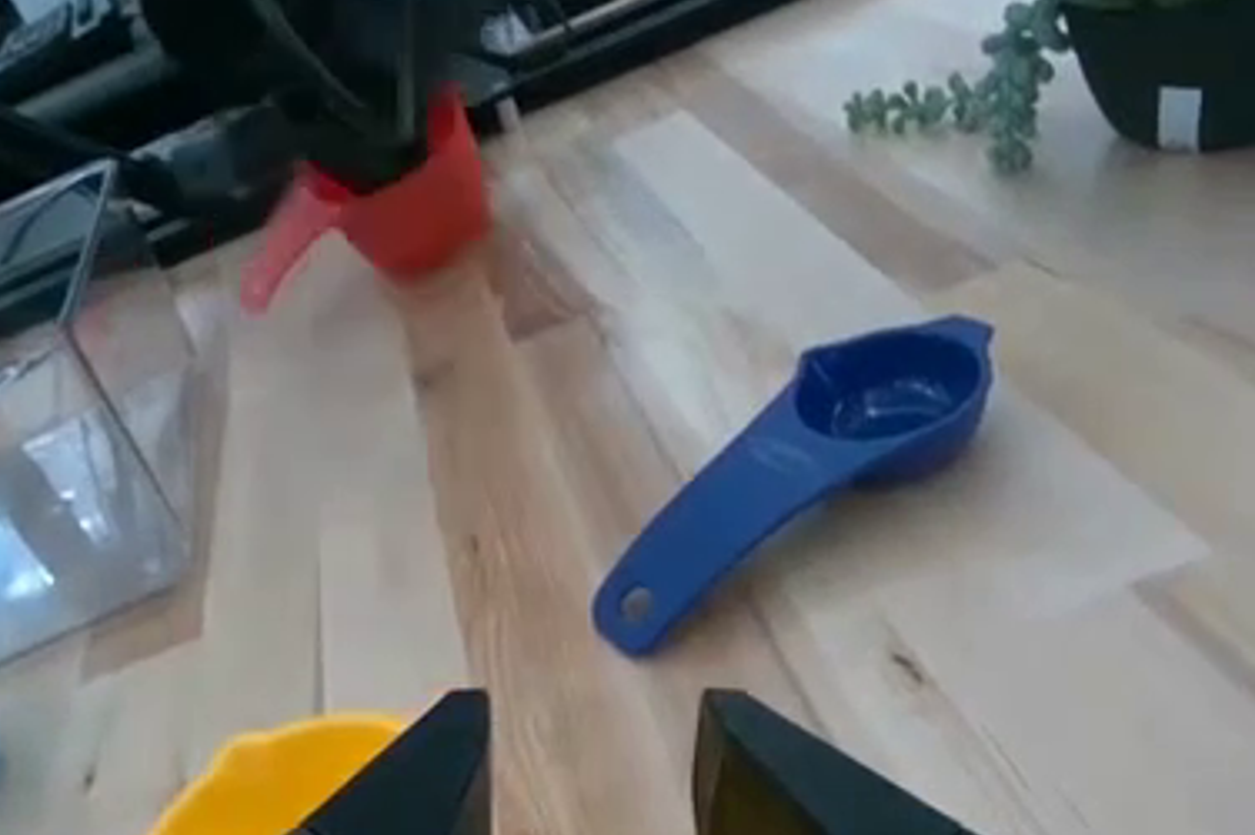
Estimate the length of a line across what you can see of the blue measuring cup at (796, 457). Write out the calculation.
Real size ≈ 12.5 cm
Edges: (605, 579), (989, 336)
Size in pixels = √((989 - 605)² + (579 - 336)²) = 454 px
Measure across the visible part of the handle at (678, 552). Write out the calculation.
Real size ≈ 7.9 cm
Edges: (594, 624), (819, 435)
Size in pixels = √((819 - 594)² + (624 - 435)²) = 294 px
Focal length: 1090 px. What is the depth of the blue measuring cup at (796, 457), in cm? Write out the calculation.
Depth = focal length × real size / size in pixels = 1090 × 12.5 / 454 = 30.0 cm
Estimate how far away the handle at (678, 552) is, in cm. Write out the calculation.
Depth = focal length × real size / size in pixels = 1090 × 7.9 / 294 = 29.3 cm
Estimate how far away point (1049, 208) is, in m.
0.380
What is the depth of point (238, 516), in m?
0.415
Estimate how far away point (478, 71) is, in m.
0.667
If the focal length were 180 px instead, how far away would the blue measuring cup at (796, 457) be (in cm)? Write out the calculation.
Depth = focal length × real size / size in pixels = 180 × 12.5 / 454 = 5.0 cm
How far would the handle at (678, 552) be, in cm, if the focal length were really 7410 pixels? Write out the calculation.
Depth = focal length × real size / size in pixels = 7410 × 7.9 / 294 = 199.1 cm
